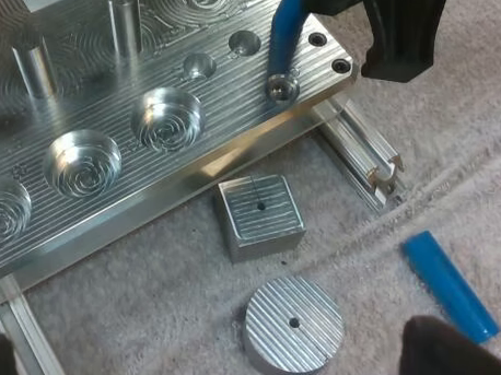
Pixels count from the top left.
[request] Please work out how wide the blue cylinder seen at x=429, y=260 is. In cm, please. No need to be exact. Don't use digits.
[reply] two centimetres
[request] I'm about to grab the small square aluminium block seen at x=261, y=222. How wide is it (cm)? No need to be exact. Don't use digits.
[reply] four centimetres
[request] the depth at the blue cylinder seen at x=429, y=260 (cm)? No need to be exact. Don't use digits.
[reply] thirty-seven centimetres
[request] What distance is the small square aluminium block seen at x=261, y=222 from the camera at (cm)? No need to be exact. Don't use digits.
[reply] thirty-six centimetres
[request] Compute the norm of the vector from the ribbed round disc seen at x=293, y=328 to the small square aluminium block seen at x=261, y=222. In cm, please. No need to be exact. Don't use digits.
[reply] six centimetres
